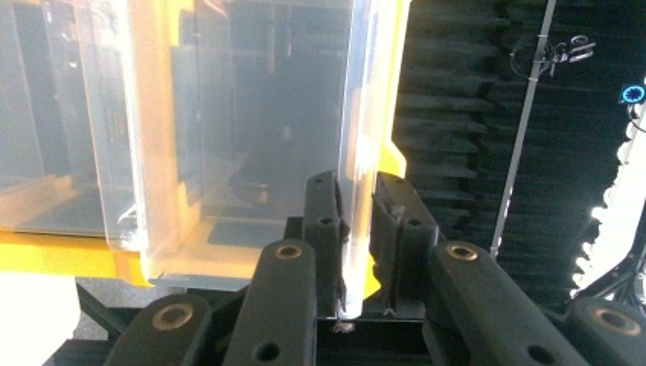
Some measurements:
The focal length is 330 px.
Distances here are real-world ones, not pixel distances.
- Straight-line distance, the spot at pixel column 552, row 131 to the spot at pixel column 585, row 217?
- My estimate is 0.7 m.
- Depth reading at the spot at pixel column 585, row 217?
- I'd estimate 2.2 m.
- For this photo, is the spot at pixel column 552, row 131 or the spot at pixel column 110, row 231 closer to the camera?
- The spot at pixel column 110, row 231.
- How far does the spot at pixel column 541, row 229 lie from the point of view of this shot?
- Maybe 2.2 m.
- depth from camera for the spot at pixel column 462, row 131
- It's 1.9 m away.
- Can you tell how far the spot at pixel column 593, row 235 is from the camera?
- The spot at pixel column 593, row 235 sits about 2.2 m away.
- Depth of the spot at pixel column 527, row 163 from the viewer?
- About 2.0 m.
